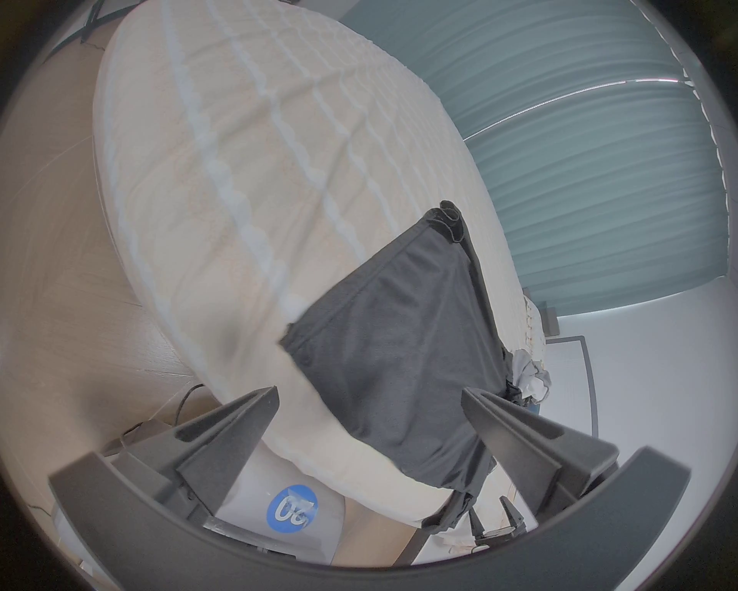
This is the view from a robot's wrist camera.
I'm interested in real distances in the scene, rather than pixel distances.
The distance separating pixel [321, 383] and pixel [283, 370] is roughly 2.7cm.
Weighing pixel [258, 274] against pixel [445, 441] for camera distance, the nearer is pixel [258, 274].
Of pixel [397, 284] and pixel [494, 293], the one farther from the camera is pixel [494, 293].
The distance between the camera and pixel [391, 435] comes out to 15.8cm.
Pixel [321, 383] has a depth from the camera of 12.5cm.
